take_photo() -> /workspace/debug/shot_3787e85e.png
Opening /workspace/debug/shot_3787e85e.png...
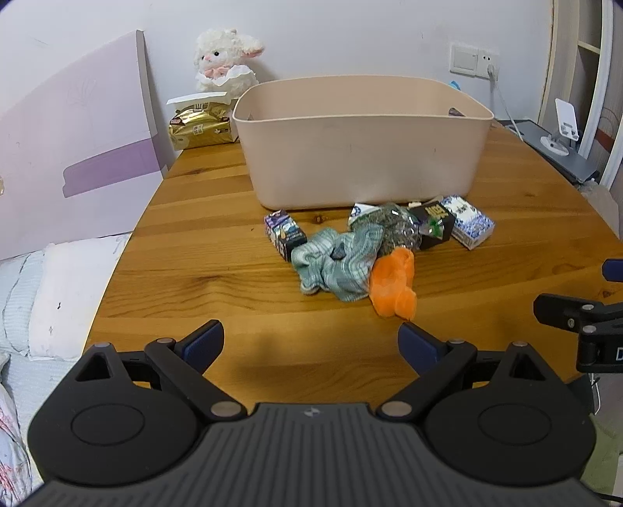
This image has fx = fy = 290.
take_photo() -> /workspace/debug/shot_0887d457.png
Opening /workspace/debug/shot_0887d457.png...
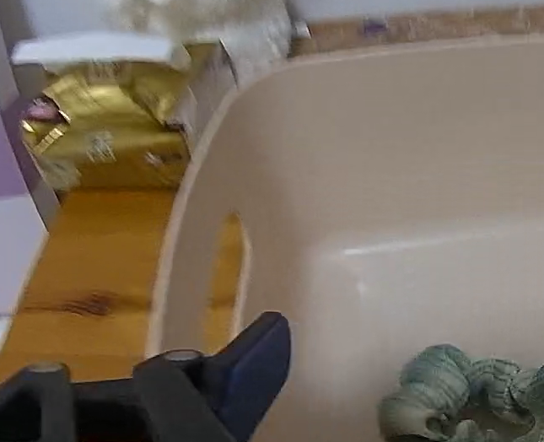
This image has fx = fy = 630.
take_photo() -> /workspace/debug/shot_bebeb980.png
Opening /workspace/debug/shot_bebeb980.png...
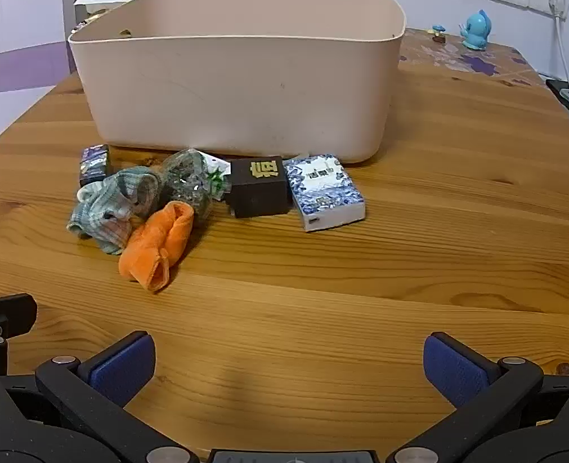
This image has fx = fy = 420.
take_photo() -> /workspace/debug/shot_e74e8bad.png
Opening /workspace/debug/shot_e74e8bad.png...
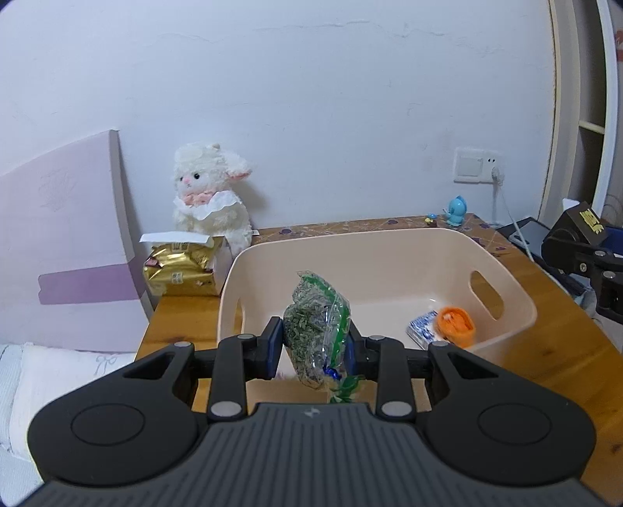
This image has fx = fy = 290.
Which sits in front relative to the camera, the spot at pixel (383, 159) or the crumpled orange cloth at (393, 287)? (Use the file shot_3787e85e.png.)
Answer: the crumpled orange cloth at (393, 287)
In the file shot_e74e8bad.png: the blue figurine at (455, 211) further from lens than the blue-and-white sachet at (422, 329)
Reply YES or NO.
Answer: YES
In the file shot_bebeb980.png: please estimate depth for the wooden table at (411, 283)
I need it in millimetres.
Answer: 269 mm
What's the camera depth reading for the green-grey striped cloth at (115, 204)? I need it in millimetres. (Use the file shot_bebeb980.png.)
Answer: 265 mm
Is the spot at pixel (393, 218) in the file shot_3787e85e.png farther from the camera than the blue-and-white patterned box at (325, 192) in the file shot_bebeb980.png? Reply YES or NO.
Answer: NO
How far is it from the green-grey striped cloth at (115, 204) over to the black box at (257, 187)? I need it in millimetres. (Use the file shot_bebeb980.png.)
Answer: 101 mm
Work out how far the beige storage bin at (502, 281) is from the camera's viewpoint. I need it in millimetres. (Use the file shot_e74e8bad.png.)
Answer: 278 mm
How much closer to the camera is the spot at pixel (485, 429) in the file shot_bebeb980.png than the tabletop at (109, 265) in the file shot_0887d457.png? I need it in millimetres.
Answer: 332 mm
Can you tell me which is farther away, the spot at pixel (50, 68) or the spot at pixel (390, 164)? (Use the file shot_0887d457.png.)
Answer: the spot at pixel (50, 68)
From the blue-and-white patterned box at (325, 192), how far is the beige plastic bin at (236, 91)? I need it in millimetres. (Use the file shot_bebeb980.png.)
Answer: 104 mm
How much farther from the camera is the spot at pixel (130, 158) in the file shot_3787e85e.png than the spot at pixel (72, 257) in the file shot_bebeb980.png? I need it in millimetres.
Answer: 333 mm
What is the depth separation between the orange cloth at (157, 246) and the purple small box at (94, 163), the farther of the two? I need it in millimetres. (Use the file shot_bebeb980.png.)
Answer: 70 mm
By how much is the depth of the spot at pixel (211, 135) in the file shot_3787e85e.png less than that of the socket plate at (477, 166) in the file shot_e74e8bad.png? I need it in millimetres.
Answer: 153 mm
